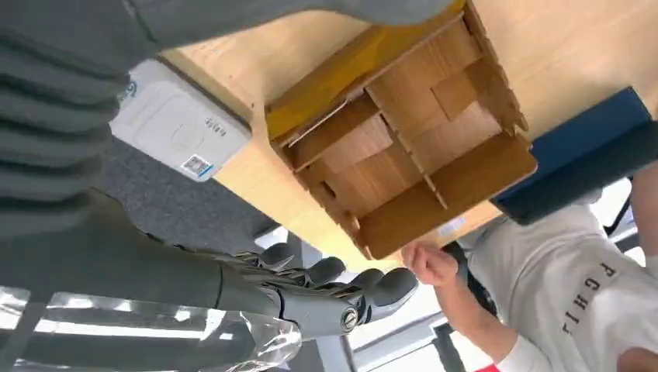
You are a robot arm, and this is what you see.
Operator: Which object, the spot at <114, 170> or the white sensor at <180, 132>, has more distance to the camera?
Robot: spot at <114, 170>
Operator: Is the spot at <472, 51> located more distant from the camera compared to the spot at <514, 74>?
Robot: No.
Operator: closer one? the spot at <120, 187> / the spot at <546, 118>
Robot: spot at <546, 118>
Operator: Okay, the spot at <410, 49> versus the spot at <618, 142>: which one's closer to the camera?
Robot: spot at <410, 49>
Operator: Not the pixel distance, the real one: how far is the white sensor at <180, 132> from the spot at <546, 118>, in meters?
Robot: 0.486
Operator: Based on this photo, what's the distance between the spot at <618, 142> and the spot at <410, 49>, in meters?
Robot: 0.434
